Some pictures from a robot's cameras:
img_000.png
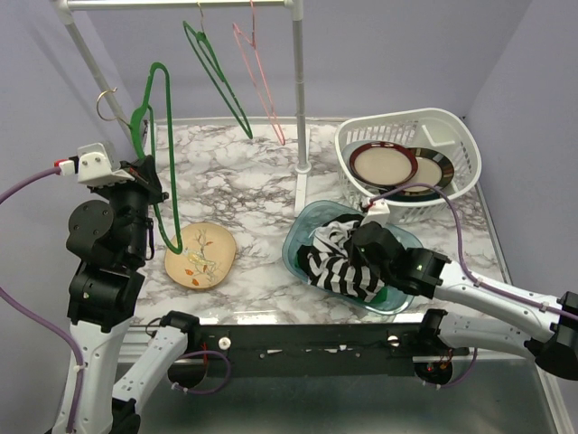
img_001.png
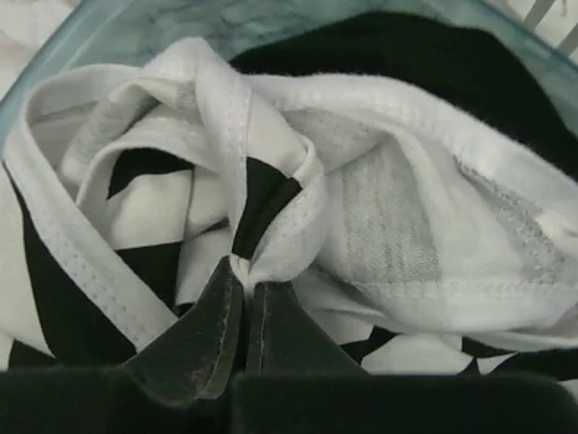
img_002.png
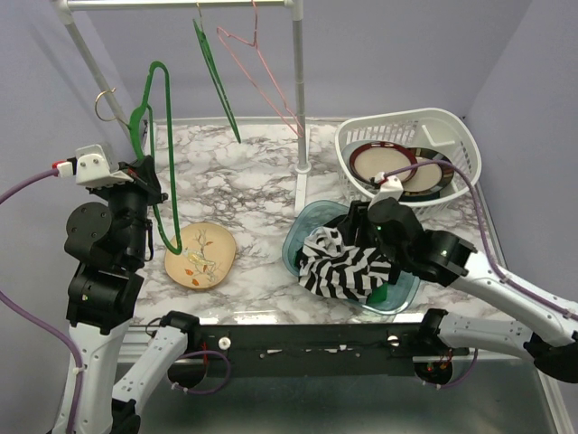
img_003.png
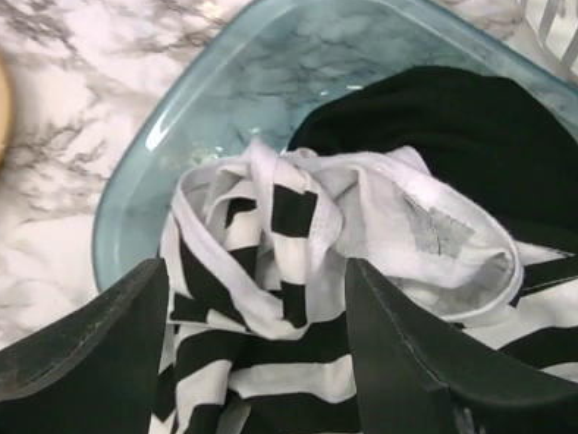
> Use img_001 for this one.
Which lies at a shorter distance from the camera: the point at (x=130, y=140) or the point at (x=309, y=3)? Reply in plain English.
The point at (x=130, y=140) and the point at (x=309, y=3) differ in depth, and the closer of them is the point at (x=130, y=140).
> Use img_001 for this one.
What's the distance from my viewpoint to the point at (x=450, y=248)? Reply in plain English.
Seen from the camera, the point at (x=450, y=248) lies at a depth of 16 cm.
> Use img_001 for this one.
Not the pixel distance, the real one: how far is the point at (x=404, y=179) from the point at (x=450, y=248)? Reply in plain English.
The distance separating the point at (x=404, y=179) and the point at (x=450, y=248) is roughly 2 cm.
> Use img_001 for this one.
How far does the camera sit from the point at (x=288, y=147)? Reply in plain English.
The estimated depth of the point at (x=288, y=147) from the camera is 14 cm.
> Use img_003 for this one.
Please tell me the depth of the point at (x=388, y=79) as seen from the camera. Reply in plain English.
By my estimate, the point at (x=388, y=79) is 29 cm from the camera.
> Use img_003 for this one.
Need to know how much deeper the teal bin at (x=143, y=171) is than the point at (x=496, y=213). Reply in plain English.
Compared with the point at (x=496, y=213), the teal bin at (x=143, y=171) is farther from the lens by 9 cm.
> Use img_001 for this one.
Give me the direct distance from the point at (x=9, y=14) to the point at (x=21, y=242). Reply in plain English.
Between the point at (x=9, y=14) and the point at (x=21, y=242), the distance is 26 cm.
